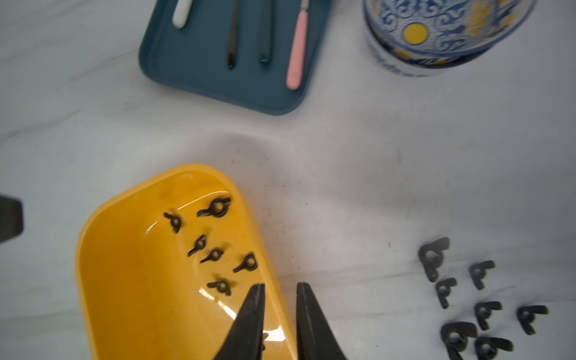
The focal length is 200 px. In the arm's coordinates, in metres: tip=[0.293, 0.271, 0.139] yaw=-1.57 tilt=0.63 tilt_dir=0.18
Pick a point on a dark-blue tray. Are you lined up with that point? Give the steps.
Dark-blue tray: at (183, 55)
Going straight down, the gripper lands at: (298, 250)
Offset right in the picture ≈ -0.150 m
Offset up in the picture ≈ 0.226 m
Picture right, in the arm's axes = (cos(yaw), sin(yaw)) = (cos(-1.57), sin(-1.57)) = (0.001, -1.000)
Picture up, in the arm's axes = (-sin(yaw), cos(yaw)) = (1.000, 0.001)
Move = offset right × picture right + offset up × picture up = -0.150 × (0.001, -1.000) + 0.226 × (1.000, 0.001) = (0.226, 0.150) m
New position = tip + move = (0.293, 0.271) + (0.226, 0.150) = (0.519, 0.421) m
Length of the move = √(0.226² + 0.150²) = 0.271 m
Lined up (within 0.02 m)? 0.271 ≥ 0.02, so no
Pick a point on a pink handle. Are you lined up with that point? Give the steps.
Pink handle: at (298, 44)
Going straight down, the gripper lands at: (298, 250)
Offset right in the picture ≈ 0.002 m
Offset up in the picture ≈ 0.214 m
Picture right, in the arm's axes = (cos(yaw), sin(yaw)) = (cos(-1.57), sin(-1.57)) = (0.001, -1.000)
Picture up, in the arm's axes = (-sin(yaw), cos(yaw)) = (1.000, 0.001)
Move = offset right × picture right + offset up × picture up = 0.002 × (0.001, -1.000) + 0.214 × (1.000, 0.001) = (0.214, -0.002) m
New position = tip + move = (0.293, 0.271) + (0.214, -0.002) = (0.507, 0.269) m
Length of the move = √(0.214² + (-0.002)²) = 0.214 m
Lined up (within 0.02 m)? 0.214 ≥ 0.02, so no
